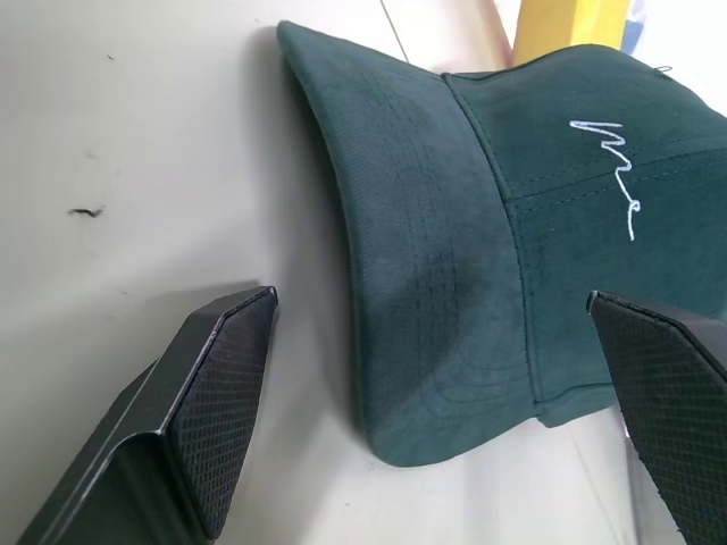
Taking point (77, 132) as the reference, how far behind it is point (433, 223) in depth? 4.3 centimeters.
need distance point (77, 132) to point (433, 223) 8.5 centimeters.
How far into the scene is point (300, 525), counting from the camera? 9.4 centimeters.
